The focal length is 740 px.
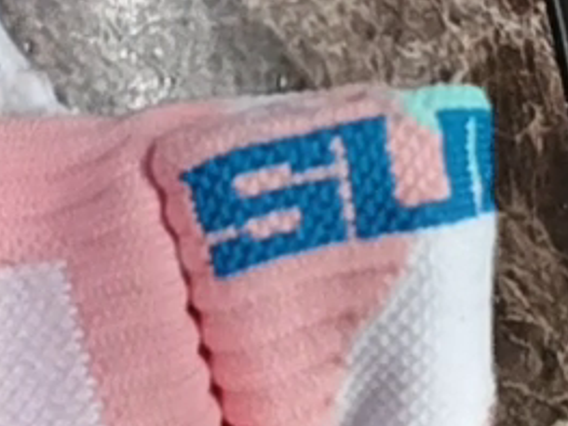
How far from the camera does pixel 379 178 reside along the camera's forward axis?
7.6cm

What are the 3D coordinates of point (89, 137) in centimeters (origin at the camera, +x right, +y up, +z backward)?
(-2.1, 0.8, -7.9)

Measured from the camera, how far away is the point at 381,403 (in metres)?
0.079

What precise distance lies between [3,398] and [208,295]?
2.5 cm

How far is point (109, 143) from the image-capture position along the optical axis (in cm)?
7.9

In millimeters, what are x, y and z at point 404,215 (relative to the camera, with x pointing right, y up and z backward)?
(13, 0, -76)

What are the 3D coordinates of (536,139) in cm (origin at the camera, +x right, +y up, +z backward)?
(4.5, 1.3, -12.6)

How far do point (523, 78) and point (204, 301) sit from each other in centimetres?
7.5

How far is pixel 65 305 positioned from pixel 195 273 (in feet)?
0.047

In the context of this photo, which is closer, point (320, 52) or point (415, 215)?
point (415, 215)

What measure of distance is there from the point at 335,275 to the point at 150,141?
2.4cm

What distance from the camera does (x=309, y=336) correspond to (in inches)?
3.10

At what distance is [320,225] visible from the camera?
7.7 cm

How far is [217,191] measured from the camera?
76mm

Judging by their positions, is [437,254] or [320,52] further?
[320,52]

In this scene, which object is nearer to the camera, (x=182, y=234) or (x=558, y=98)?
(x=182, y=234)

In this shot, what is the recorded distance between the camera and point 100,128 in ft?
0.262

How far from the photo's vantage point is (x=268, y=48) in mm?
99

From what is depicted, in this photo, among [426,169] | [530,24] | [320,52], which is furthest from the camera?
[530,24]

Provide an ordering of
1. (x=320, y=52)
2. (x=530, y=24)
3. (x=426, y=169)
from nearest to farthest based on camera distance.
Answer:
(x=426, y=169), (x=320, y=52), (x=530, y=24)

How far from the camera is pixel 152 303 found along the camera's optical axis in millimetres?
78

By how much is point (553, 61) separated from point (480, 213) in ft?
0.207

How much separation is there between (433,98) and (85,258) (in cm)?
4.1
